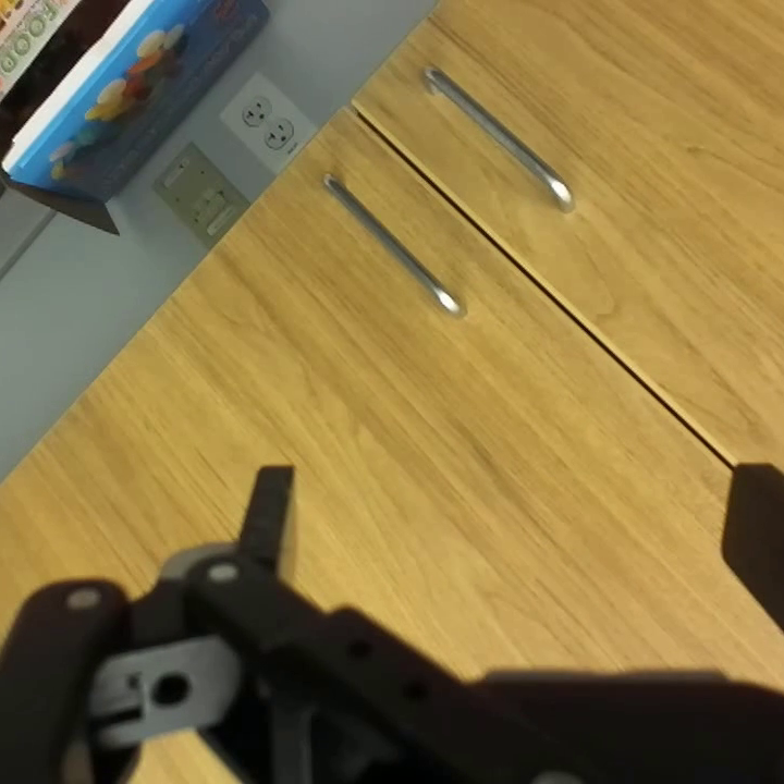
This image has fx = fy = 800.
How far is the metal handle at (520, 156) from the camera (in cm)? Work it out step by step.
Real size ≈ 11.0 cm
Edges: (425, 70), (574, 205)
Apparent size = √((574 − 425)² + (205 − 70)²) = 201 px
Distance from the camera = focal length × real size ÷ apparent size = 800 × 11.0 ÷ 201 = 43.8 cm
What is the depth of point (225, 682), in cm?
11.7
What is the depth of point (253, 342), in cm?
47.4
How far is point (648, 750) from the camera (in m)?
0.09
